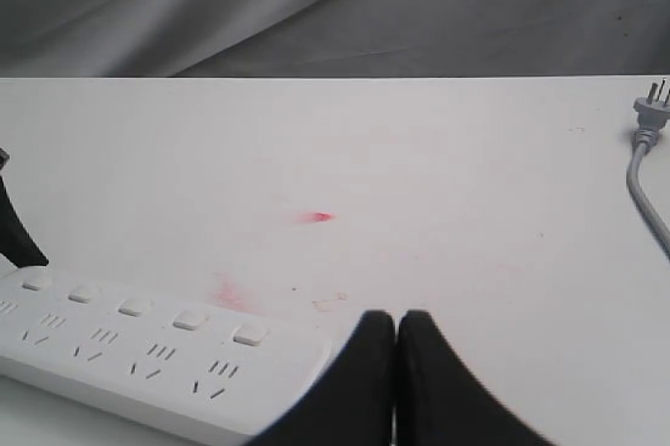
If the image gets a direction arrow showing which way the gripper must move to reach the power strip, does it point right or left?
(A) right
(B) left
B
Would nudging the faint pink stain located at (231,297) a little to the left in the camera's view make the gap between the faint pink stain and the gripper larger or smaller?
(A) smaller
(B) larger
B
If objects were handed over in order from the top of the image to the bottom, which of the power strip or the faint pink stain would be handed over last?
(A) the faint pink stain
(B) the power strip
B
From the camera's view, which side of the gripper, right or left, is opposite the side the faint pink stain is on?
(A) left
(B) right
B
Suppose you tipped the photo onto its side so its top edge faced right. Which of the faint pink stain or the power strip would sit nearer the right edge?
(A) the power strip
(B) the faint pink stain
B
